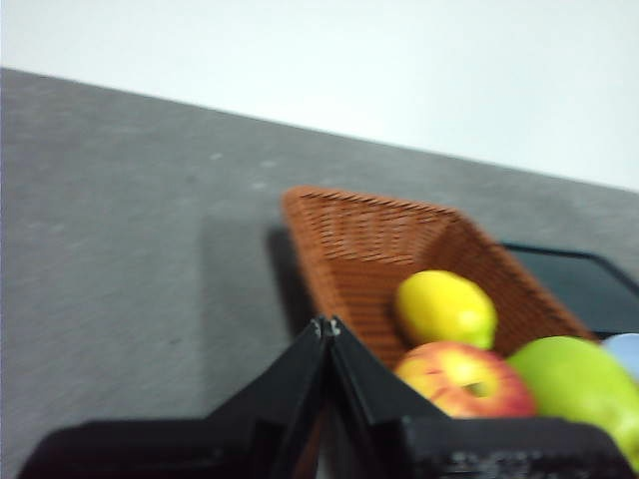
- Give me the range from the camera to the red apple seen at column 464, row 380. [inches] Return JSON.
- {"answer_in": 8.7}
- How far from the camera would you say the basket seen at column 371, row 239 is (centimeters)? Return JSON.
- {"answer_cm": 43.1}
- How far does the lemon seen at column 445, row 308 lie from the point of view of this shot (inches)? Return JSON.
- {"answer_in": 12.0}
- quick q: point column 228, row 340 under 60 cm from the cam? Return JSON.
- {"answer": true}
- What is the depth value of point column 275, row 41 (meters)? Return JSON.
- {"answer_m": 0.696}
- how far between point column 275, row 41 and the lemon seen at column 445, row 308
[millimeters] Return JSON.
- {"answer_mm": 549}
